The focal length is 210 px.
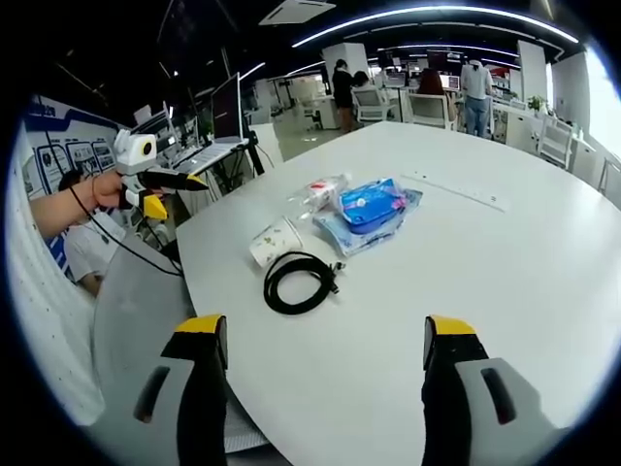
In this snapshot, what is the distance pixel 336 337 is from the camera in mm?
233

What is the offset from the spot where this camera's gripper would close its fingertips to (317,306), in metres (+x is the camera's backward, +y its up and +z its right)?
(-0.148, -0.059, -0.016)

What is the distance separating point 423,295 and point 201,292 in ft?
1.26

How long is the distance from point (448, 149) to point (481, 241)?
478 millimetres

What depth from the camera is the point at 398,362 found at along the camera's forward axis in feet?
0.61

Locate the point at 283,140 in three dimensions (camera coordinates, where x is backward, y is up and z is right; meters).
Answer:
(-4.172, 1.866, -0.812)

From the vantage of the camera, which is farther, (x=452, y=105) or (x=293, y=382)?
(x=452, y=105)

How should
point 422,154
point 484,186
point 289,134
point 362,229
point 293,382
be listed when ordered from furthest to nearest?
1. point 289,134
2. point 422,154
3. point 484,186
4. point 362,229
5. point 293,382

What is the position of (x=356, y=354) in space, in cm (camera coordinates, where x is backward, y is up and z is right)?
(-20.9, -15.5, 4.3)

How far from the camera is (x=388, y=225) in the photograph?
36.6 cm

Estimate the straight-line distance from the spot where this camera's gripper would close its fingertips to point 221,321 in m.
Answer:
0.07

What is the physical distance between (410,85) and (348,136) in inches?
117.80

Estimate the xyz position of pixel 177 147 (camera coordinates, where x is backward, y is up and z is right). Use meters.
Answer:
(-3.531, 1.766, -3.236)

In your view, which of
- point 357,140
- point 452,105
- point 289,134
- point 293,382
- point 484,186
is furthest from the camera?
point 289,134

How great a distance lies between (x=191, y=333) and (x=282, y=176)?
2.088 ft

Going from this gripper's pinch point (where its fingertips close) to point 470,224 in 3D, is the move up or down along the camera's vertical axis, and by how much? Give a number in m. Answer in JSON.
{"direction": "up", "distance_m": 0.057}

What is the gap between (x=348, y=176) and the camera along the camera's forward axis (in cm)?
47.9

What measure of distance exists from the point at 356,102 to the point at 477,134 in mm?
1809

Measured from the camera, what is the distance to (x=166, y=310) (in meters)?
0.27

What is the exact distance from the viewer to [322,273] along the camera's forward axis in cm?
31.0

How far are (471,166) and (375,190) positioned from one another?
0.38 metres

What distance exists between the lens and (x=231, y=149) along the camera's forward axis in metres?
0.58

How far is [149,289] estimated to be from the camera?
10.51 inches

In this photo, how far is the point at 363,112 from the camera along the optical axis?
2.70m

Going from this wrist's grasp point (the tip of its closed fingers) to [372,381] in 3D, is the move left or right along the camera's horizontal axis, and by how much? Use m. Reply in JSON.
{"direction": "right", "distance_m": 0.047}

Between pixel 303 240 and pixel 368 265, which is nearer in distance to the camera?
pixel 368 265
